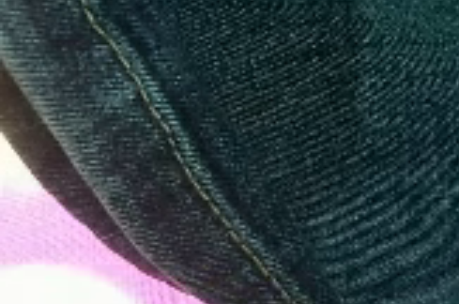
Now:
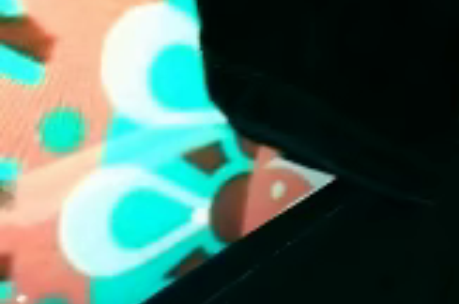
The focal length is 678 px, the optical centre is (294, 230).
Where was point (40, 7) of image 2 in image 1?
out of view
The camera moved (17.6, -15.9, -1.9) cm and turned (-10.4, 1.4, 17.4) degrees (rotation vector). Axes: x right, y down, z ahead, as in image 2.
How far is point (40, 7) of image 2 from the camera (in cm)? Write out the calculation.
Same point in image 1: out of view, so can't triangulate
Depth by eye ≈ 18.4 cm
